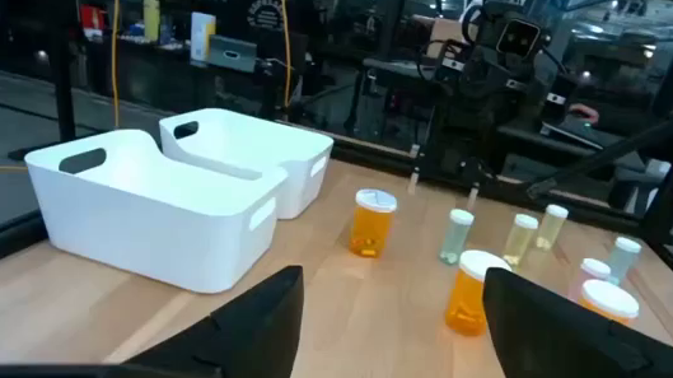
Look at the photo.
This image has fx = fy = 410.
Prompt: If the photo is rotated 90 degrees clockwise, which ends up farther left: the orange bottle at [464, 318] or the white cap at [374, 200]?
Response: the orange bottle

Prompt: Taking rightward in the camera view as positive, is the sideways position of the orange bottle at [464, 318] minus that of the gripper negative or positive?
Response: positive

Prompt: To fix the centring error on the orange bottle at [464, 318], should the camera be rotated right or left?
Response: right

